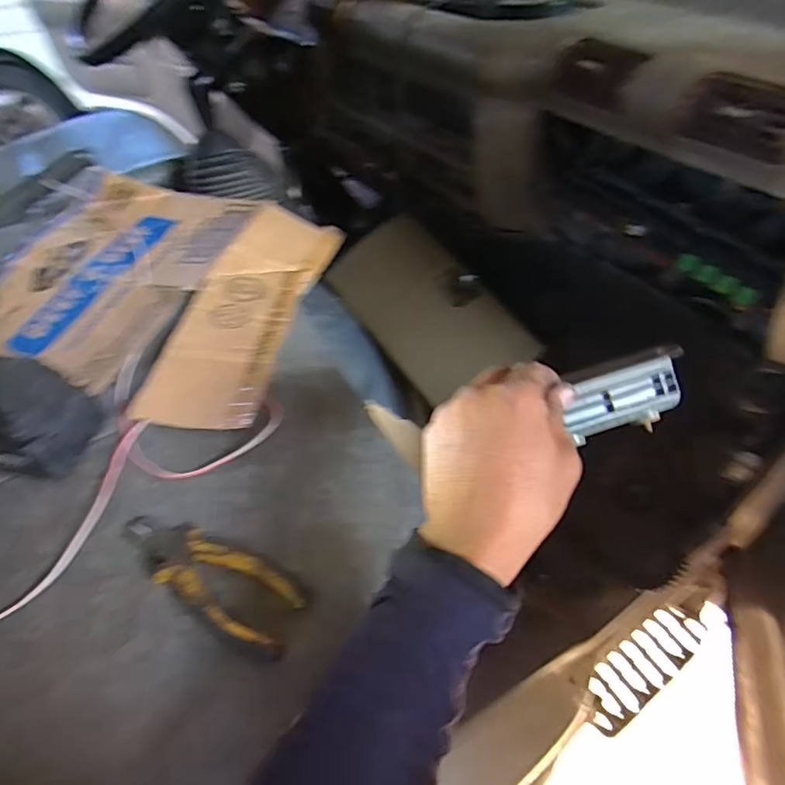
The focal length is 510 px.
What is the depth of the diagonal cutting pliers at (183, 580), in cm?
37.0
